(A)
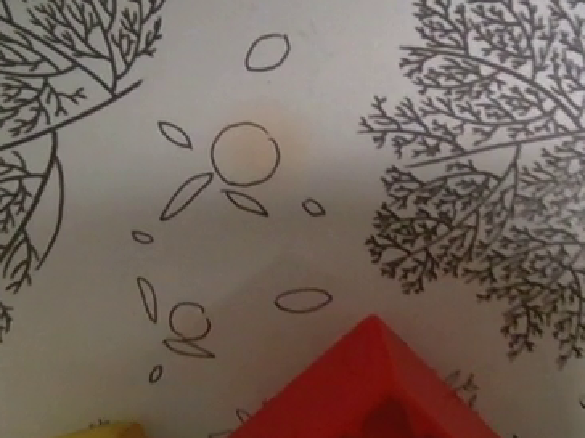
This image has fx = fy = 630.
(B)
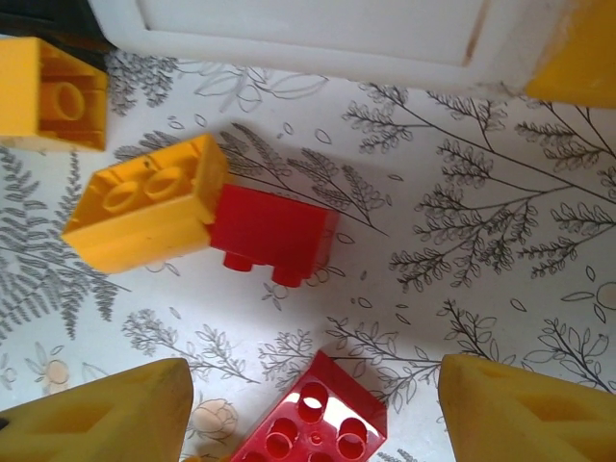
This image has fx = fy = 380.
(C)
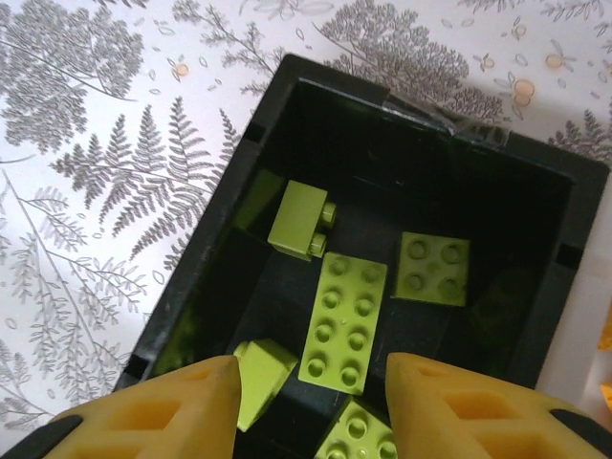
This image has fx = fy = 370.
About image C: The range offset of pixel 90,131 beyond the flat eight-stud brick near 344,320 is 6.0 cm.
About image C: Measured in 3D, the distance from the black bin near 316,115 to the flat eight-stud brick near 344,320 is 9.1 cm.
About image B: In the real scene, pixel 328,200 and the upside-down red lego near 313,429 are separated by 7.5 cm, point to point.
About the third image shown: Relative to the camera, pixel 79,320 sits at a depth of 20.8 cm.
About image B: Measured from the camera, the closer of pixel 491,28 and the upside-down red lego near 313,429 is pixel 491,28.
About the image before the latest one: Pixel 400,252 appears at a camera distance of 13.0 cm.
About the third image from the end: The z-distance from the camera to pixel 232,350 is 9.3 cm.
